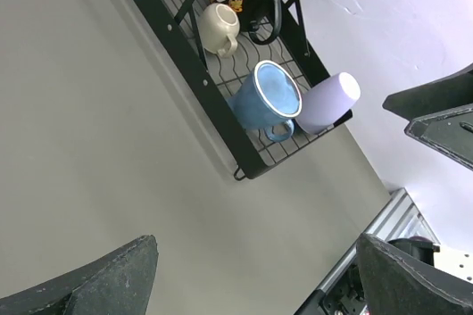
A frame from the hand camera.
If the robot picked up the beige mug at pixel <218, 29>, it would carry it to the lavender tumbler at pixel <329, 102> by moving it to the right in the frame.
Which way the black floral mug at pixel <258, 1> moves to reach the rack at pixel <187, 72>, left or right in the image: left.
In this picture, the rack at pixel <187, 72> is positioned, with respect to the blue mug at pixel <267, 94>, to the left.
In this shot, the vertical image direction of the black floral mug at pixel <258, 1> with respect to the lavender tumbler at pixel <329, 102> is up.
